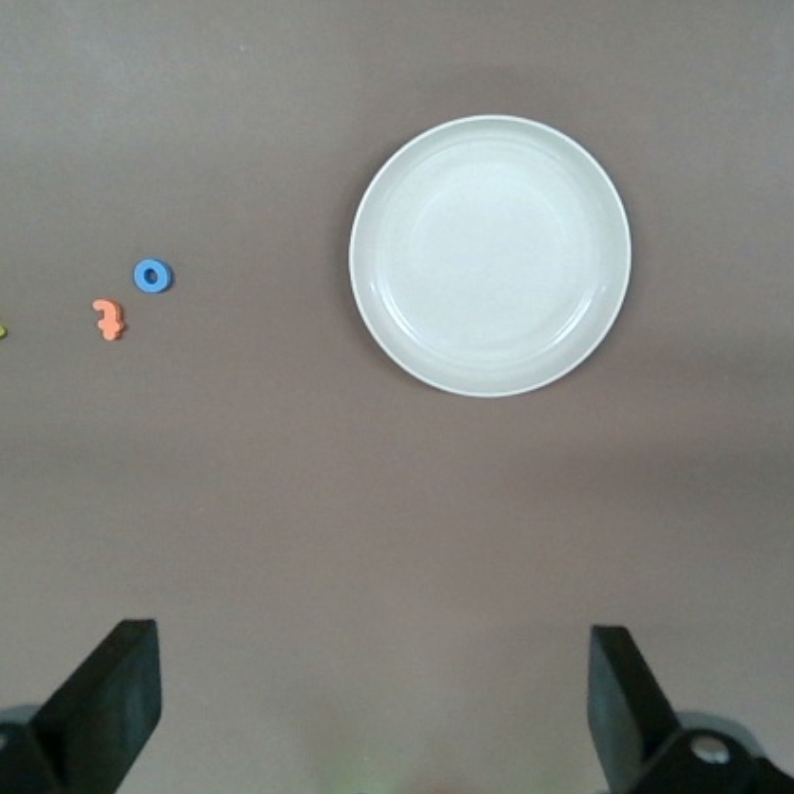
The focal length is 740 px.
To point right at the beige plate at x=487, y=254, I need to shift 2.3 inches right and 4.1 inches up.
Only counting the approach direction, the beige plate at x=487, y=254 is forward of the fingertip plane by 15.3 inches.
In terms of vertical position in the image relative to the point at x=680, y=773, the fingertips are further up.
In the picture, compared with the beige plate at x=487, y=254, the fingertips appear lower.
